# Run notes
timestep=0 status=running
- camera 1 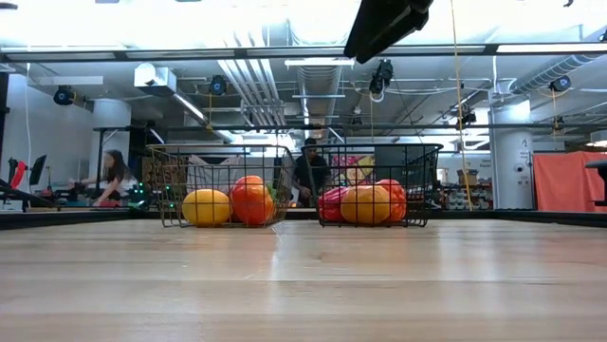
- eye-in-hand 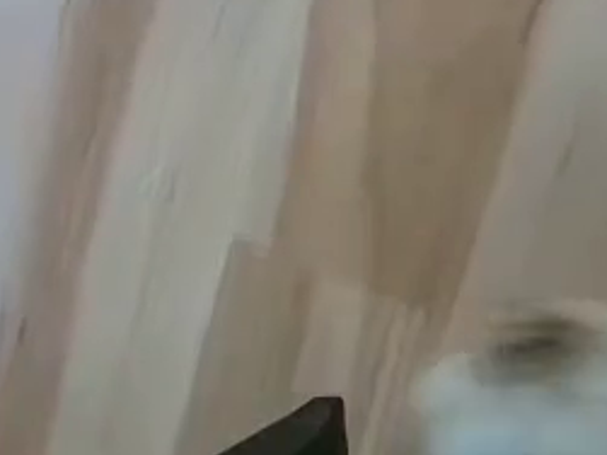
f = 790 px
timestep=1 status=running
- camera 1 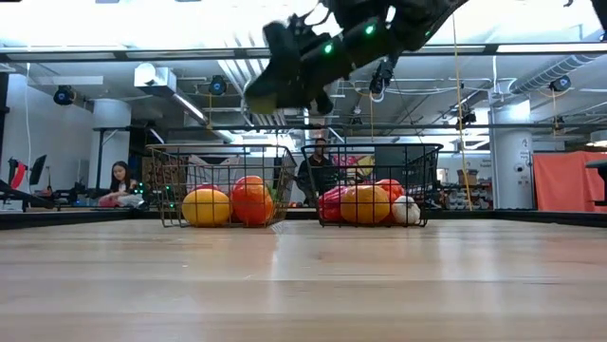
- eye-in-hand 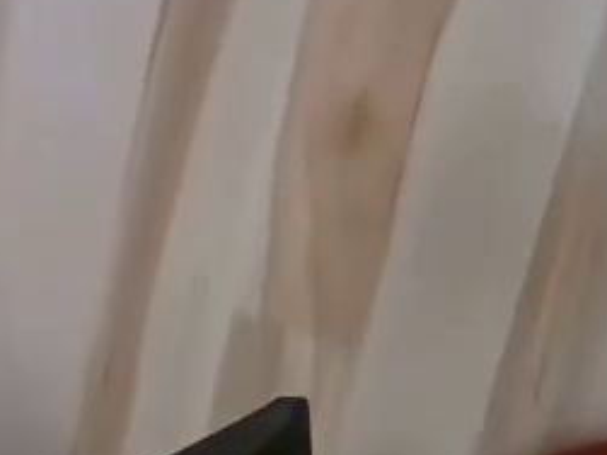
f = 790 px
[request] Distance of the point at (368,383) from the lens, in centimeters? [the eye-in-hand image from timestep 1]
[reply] Roughly 25.3 cm
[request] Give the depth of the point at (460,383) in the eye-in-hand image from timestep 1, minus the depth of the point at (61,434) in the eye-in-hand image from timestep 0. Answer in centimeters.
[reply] 7.4 cm
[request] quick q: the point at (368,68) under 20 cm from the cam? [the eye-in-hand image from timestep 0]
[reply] Yes
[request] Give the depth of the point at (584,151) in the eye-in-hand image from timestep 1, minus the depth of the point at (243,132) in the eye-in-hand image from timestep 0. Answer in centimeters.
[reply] 7.6 cm
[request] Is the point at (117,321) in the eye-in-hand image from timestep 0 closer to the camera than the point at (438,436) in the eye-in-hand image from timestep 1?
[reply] Yes
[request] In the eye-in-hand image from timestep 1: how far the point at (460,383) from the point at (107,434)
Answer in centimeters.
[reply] Roughly 12.1 cm
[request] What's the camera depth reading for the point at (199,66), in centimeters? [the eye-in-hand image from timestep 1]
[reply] Roughly 25.8 cm
